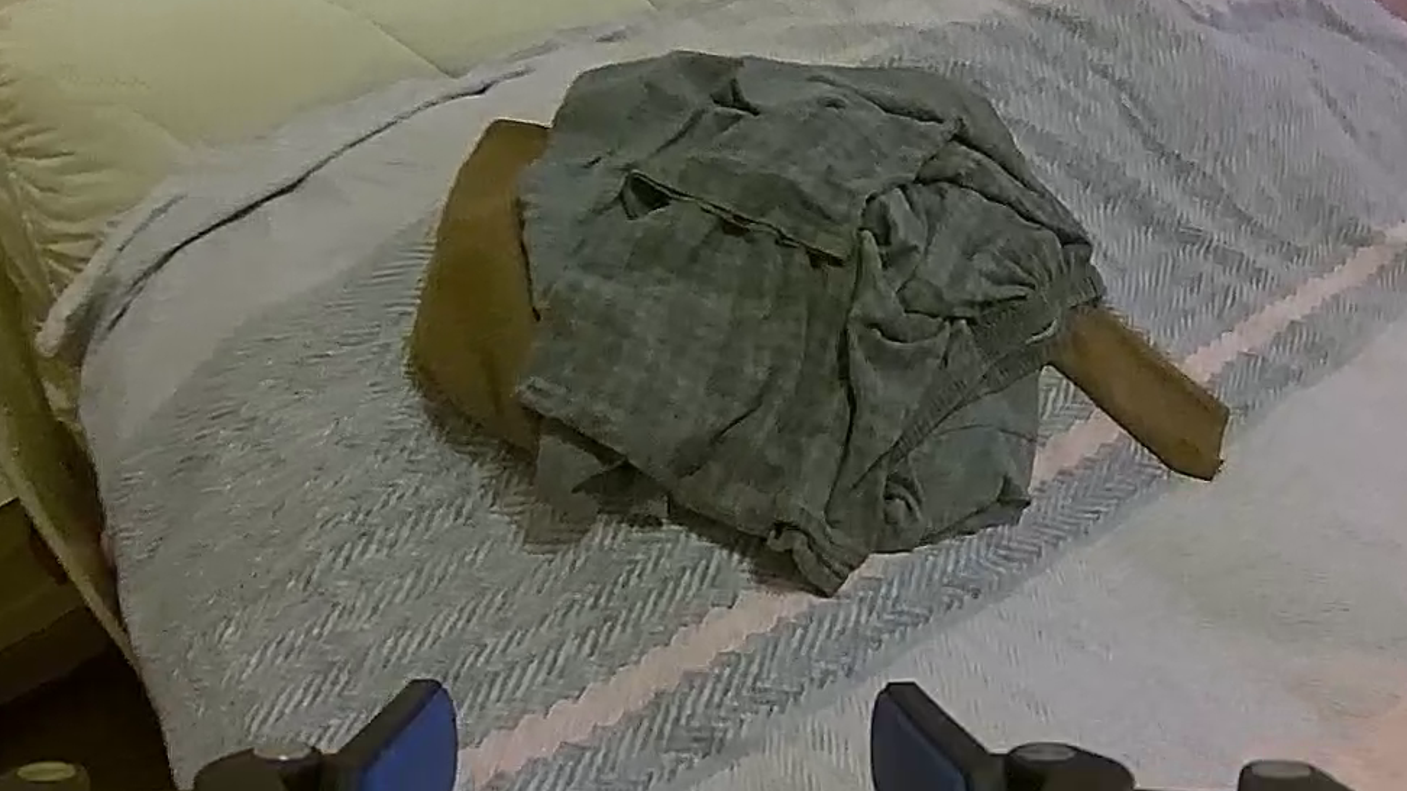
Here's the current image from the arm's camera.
Prompt: I'd like to know the width of the grey-green garment located at (799, 286).
Options: 0.473 m | 0.324 m | 1.010 m | 0.691 m
Response: 0.324 m

Prompt: depth from camera for the grey-green garment located at (799, 286)
Options: 0.279 m | 0.063 m | 0.588 m | 0.133 m
Response: 0.588 m

